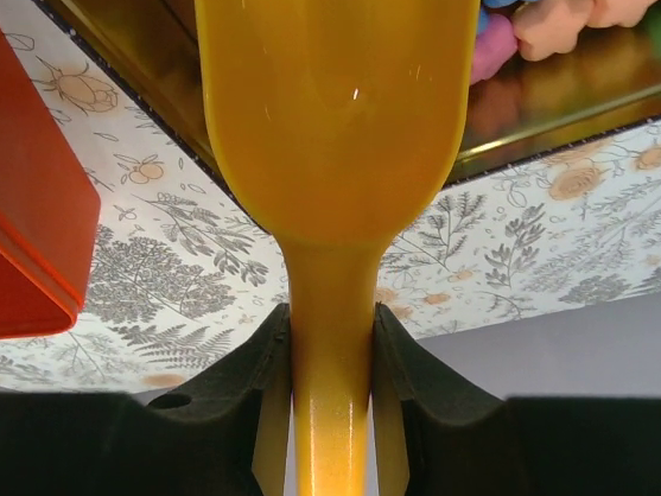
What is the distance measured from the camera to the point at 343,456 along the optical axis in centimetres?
12.3

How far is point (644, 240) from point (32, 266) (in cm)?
35.6

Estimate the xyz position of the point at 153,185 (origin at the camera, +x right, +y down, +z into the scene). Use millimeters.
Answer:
(-81, -28, 214)

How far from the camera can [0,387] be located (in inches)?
16.56

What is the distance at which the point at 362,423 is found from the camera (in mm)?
122

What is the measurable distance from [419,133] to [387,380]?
49 millimetres

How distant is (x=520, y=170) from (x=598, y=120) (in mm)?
86

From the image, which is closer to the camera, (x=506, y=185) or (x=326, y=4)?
(x=326, y=4)

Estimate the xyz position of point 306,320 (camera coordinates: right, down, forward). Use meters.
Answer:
(-0.006, 0.018, 0.112)

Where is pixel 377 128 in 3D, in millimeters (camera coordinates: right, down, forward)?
(10, -24, 94)

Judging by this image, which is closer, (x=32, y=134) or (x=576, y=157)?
(x=32, y=134)

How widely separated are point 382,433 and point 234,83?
76 millimetres

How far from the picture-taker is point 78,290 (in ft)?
0.609

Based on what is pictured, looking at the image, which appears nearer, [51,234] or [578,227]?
[51,234]

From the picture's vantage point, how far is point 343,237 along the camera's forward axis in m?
0.102

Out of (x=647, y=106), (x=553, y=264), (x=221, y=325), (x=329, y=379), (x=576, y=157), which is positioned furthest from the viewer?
(x=221, y=325)

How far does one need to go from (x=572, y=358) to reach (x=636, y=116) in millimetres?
351

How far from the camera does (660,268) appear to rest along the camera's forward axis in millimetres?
362

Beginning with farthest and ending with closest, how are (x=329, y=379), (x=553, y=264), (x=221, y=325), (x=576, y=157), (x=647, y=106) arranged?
(x=221, y=325)
(x=553, y=264)
(x=576, y=157)
(x=647, y=106)
(x=329, y=379)

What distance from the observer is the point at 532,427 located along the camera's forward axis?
0.108 feet

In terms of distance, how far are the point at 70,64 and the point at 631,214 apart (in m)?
0.305

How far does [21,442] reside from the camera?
0.033 m

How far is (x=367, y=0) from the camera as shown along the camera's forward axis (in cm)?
8.5
